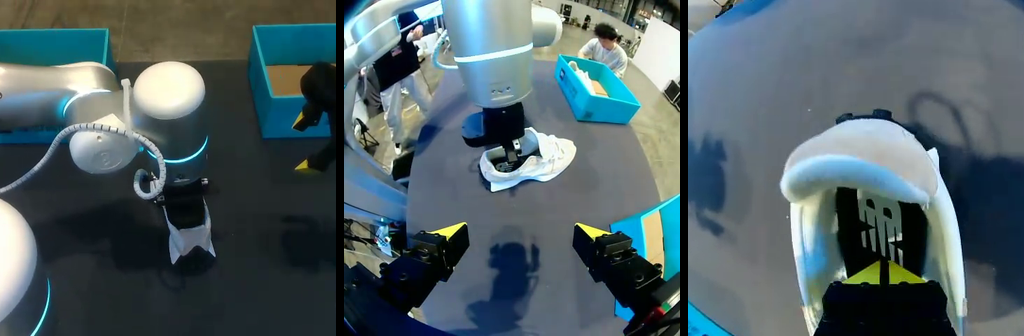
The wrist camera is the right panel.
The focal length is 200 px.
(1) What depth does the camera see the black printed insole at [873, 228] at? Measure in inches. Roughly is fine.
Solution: 5 inches
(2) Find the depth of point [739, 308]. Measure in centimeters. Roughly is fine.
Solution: 22 centimeters
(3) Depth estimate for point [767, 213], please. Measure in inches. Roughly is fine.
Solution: 8 inches
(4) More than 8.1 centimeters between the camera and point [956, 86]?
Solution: yes
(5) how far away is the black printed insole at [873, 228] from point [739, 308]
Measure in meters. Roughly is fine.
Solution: 0.29 meters
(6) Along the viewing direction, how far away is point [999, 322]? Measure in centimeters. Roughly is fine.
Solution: 13 centimeters
